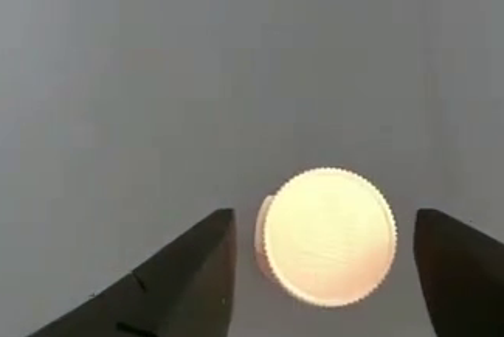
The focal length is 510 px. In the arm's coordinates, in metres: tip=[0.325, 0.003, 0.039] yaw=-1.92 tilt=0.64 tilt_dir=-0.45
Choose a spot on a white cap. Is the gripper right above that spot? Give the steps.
White cap: pixel (327, 239)
Where the gripper would land: (338, 236)
Error right in the image: about -0.006 m
Error up in the image: about -0.002 m
Image right, in the arm's axes = (cos(yaw), sin(yaw)) = (cos(-1.92), sin(-1.92)) = (-0.342, -0.940)
Image up, in the arm's axes = (-sin(yaw), cos(yaw)) = (0.940, -0.342)
Move = error right * image right + error up * image up = -0.006 * (-0.342, -0.940) + (-0.002) * (0.940, -0.342) = (0.000, 0.006) m
Goal = tip + move = (0.325, 0.003) + (0.000, 0.006) = (0.325, 0.009) m
Length of the move = sqrt(0.000^2 + 0.006^2) = 0.006 m
Lined up (within 0.02 m)? 0.006 < 0.02, so yes
